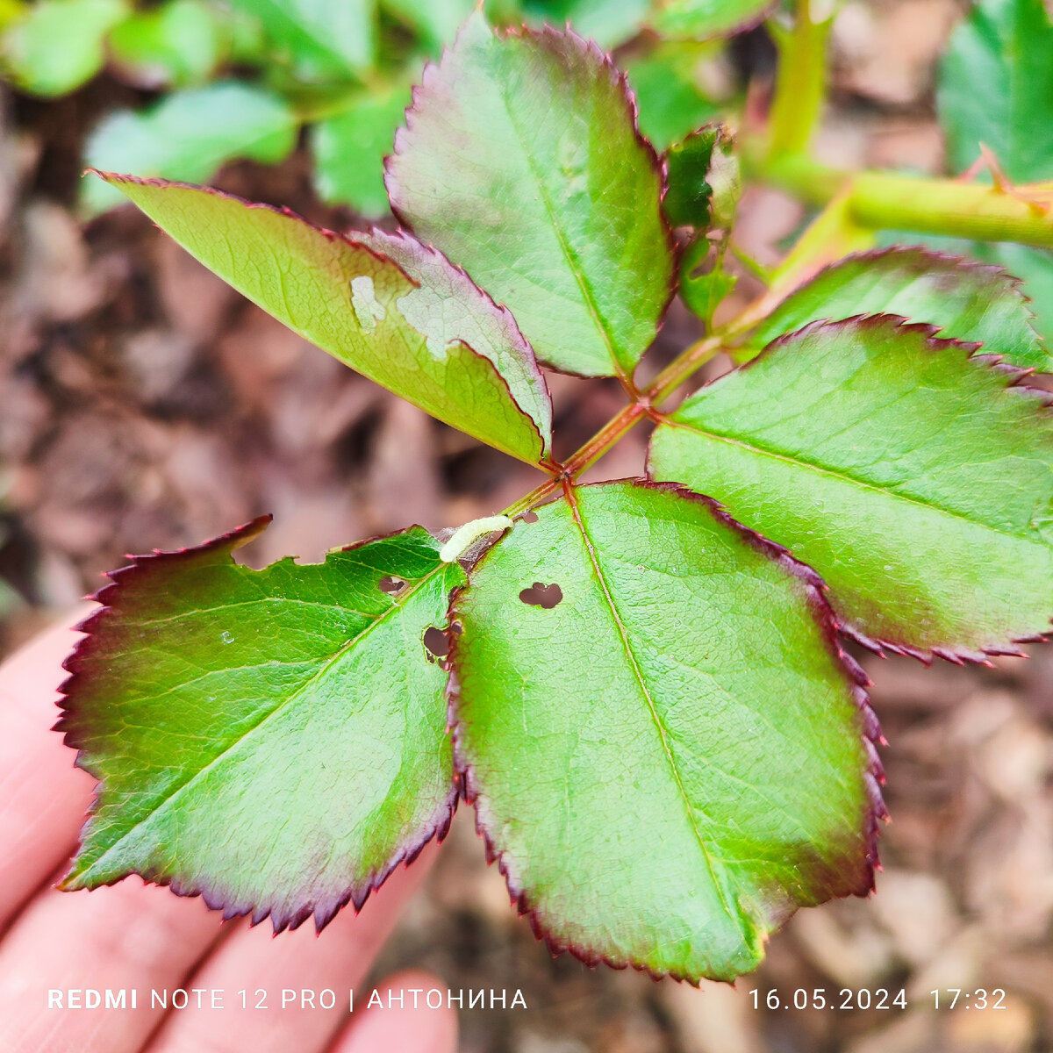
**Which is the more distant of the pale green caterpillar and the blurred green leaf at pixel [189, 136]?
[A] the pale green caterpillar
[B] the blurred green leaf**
B

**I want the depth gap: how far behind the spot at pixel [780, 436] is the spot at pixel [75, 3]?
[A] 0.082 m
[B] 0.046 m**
A

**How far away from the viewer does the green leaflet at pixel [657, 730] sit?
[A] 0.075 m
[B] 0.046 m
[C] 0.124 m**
C

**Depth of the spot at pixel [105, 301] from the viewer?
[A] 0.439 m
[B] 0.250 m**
B

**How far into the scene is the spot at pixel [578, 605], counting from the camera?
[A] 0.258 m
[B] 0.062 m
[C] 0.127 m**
C

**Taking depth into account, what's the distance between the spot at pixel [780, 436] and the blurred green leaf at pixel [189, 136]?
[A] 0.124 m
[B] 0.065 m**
A

